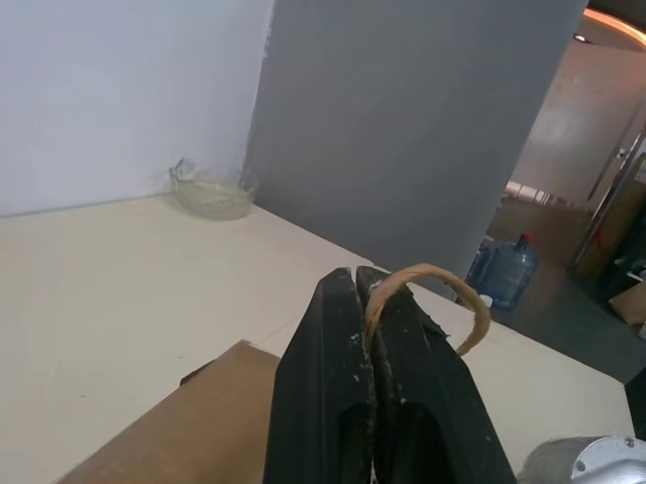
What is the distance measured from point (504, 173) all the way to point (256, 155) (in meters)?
0.546

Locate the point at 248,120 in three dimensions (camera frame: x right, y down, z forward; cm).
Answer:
(-17.7, -28.2, 92.4)

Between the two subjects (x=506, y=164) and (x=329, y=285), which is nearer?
(x=329, y=285)

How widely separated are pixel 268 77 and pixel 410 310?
0.911m

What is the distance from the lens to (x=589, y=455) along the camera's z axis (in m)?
0.225

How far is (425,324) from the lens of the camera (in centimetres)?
7.0

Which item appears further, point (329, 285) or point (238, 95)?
point (238, 95)

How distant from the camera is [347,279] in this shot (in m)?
0.083

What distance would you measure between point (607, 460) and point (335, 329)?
24.5cm

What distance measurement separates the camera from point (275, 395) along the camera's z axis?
2.50 inches

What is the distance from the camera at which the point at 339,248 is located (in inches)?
31.16

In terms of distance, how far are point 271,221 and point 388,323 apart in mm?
766

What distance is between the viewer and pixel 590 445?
0.749 feet

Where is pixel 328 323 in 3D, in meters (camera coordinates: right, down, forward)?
(0.000, 0.014, 0.068)

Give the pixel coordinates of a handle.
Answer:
(444, 286)

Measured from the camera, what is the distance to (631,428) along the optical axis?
497mm

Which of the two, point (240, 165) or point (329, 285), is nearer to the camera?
point (329, 285)

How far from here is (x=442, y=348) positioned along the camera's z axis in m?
0.066
